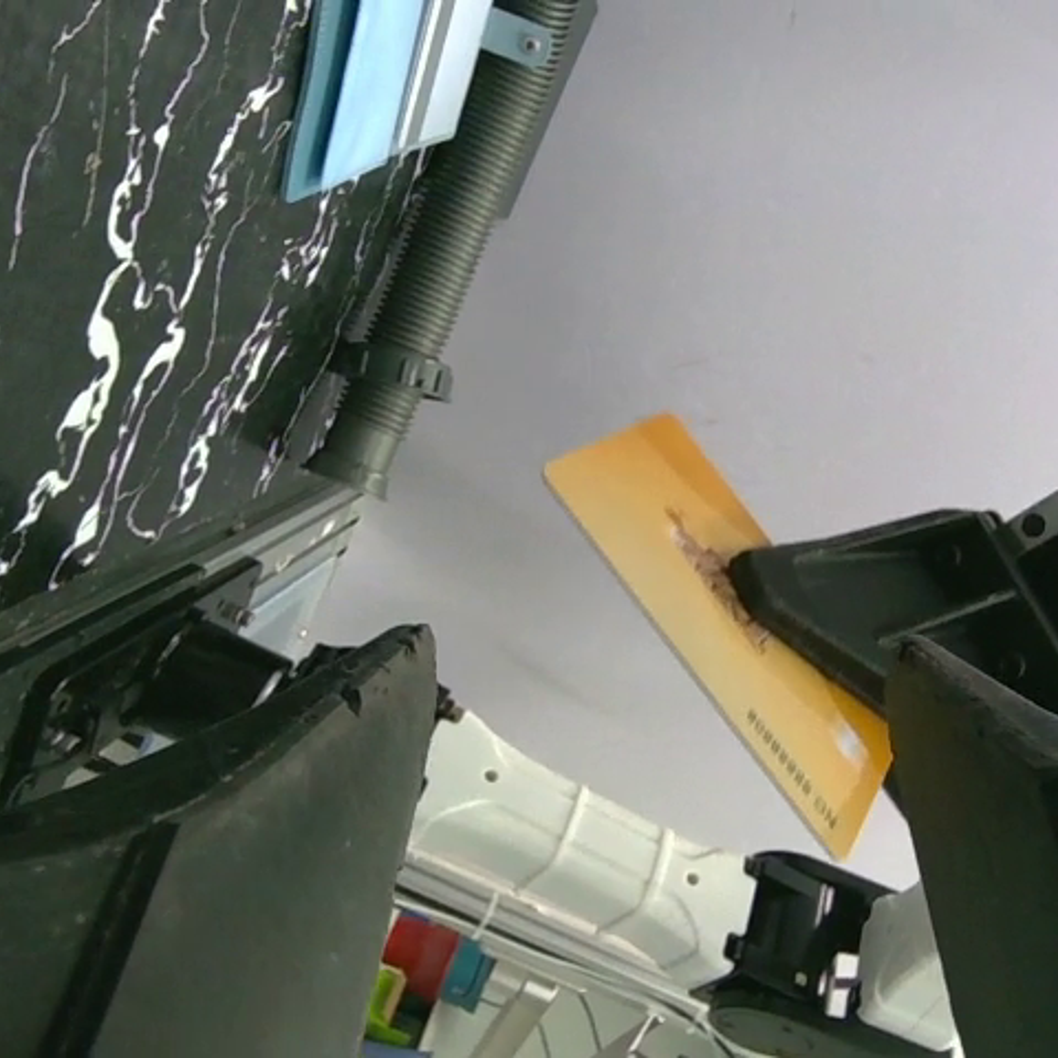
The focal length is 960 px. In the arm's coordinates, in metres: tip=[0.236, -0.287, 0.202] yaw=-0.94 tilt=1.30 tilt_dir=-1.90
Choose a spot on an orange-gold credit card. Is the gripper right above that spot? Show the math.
Orange-gold credit card: at (651, 501)
Spot straight below the gripper: left of the image
Offset right in the image ≈ 0.016 m
Offset up in the image ≈ -0.036 m
Image right, in the arm's axes = (cos(yaw), sin(yaw)) = (cos(-0.94), sin(-0.94)) = (0.590, -0.808)
Image up, in the arm's axes = (-sin(yaw), cos(yaw)) = (0.808, 0.590)
Move = offset right × image right + offset up × image up = 0.016 × (0.590, -0.808) + (-0.036) × (0.808, 0.590) = (-0.020, -0.034) m
Target = tip + move = (0.236, -0.287) + (-0.020, -0.034) = (0.216, -0.321) m
Distance to move = √((-0.020)² + (-0.034)²) = 0.039 m
Lined up (within 0.02 m)? 0.039 ≥ 0.02, so no
